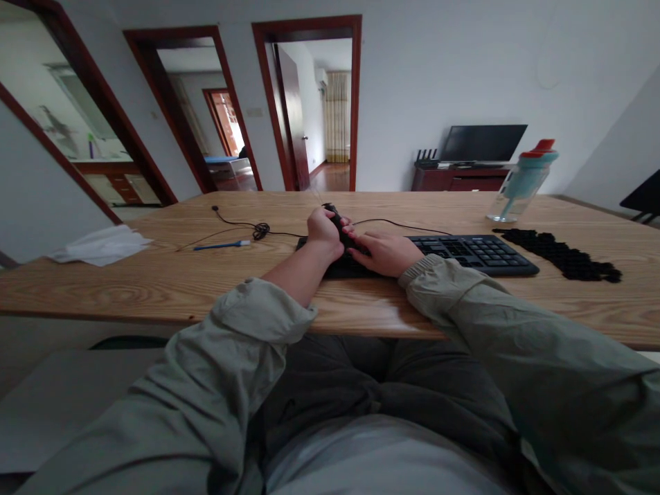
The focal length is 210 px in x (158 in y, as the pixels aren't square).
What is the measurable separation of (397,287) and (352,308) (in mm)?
83

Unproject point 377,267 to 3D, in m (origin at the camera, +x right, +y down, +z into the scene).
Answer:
(0.074, 0.040, 0.327)

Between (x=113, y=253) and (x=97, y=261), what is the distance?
0.03m

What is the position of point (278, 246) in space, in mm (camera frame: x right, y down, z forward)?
(-114, -3, 479)

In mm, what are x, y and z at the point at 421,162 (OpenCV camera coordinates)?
(957, -1173, 2198)

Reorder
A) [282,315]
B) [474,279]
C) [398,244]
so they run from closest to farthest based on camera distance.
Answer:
[282,315], [474,279], [398,244]

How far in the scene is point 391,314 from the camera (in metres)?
0.29

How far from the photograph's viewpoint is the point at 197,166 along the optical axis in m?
2.56

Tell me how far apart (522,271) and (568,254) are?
14.1cm

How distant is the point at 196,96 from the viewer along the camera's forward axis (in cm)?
459.1

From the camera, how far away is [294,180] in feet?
9.26

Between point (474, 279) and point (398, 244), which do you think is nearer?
point (474, 279)

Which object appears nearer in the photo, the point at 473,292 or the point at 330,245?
the point at 473,292

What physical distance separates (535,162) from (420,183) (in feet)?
6.32

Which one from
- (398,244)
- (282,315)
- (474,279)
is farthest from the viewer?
(398,244)

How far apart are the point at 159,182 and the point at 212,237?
2502mm

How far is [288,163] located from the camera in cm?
259.9

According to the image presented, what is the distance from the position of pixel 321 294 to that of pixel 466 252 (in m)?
0.29

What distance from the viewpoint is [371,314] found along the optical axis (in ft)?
0.97

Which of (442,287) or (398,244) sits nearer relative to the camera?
(442,287)

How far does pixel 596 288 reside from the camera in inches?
12.83

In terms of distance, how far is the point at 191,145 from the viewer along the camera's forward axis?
241.3 centimetres

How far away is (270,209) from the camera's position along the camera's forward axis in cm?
68.1
